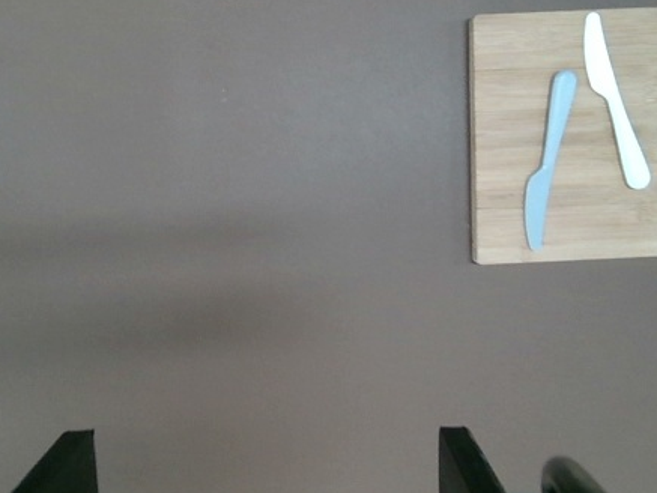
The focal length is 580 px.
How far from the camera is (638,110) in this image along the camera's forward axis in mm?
561

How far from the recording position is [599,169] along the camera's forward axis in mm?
567

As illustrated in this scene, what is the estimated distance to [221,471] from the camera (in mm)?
605

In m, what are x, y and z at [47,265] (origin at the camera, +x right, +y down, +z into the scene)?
(-0.280, 0.019, 0.566)

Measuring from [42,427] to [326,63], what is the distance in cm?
46.6

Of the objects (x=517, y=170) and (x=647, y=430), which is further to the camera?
(x=647, y=430)

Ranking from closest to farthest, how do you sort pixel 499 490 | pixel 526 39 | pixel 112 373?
1. pixel 499 490
2. pixel 526 39
3. pixel 112 373

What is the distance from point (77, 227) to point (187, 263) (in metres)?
0.114

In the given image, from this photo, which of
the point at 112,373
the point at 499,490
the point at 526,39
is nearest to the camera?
the point at 499,490

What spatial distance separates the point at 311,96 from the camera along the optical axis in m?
0.556

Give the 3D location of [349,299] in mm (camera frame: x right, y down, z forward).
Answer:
(20, 53, 586)

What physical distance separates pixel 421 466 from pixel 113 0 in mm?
557

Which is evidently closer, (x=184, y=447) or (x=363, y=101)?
(x=363, y=101)

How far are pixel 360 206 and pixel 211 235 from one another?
14.9 cm

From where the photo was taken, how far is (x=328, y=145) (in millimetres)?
563

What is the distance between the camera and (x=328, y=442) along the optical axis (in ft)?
1.988

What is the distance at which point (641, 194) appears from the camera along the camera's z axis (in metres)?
0.574

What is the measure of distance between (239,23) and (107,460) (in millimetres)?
461

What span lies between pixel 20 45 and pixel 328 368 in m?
0.436

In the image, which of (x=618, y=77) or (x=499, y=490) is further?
(x=618, y=77)

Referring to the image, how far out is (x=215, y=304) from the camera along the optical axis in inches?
22.83

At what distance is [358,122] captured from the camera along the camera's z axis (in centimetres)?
56.1

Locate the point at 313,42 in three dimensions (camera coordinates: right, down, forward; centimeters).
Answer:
(-1.5, -19.5, 54.8)
